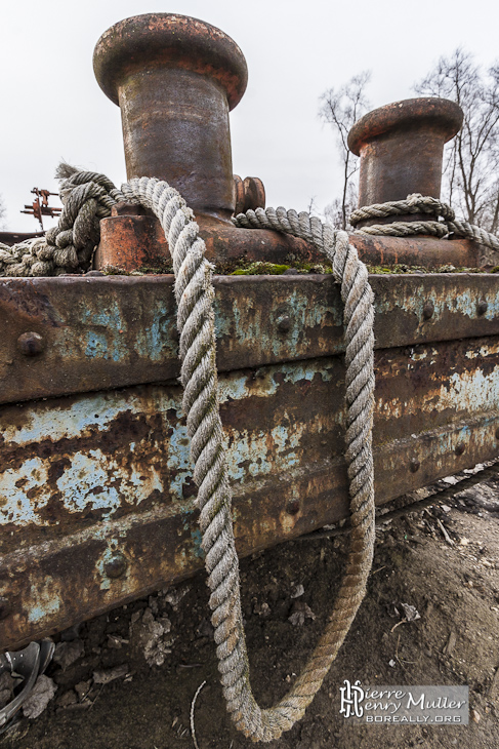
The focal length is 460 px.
Query: What is the depth value of the bollard cap @ (169, 52)?
Result: 85.5 centimetres.
Query: What is the maximum extent of the bollard cap @ (169, 52)?
Result: 28.0 centimetres.
